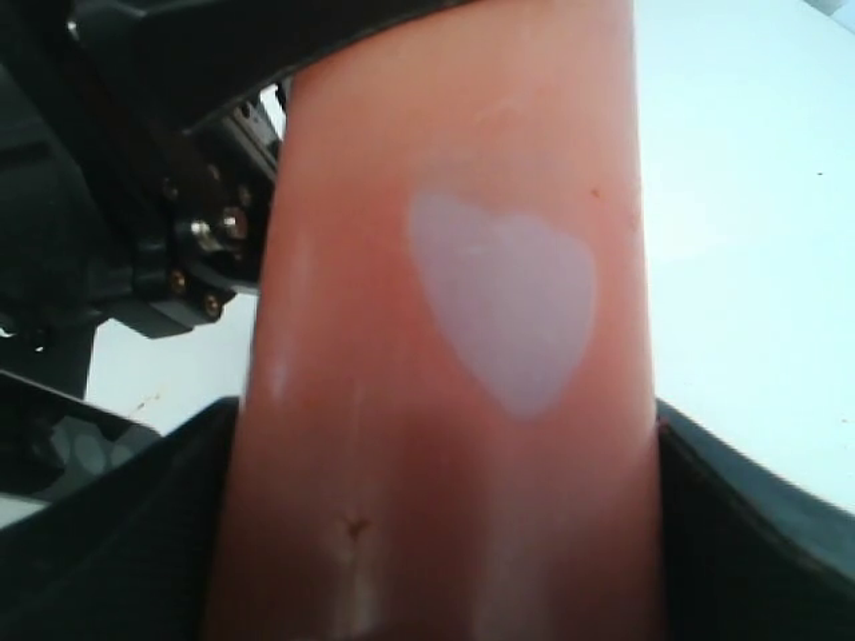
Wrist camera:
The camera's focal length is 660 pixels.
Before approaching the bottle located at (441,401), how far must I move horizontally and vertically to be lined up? right: 0 millimetres, up: 32 millimetres
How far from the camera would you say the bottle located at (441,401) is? approximately 83 millimetres
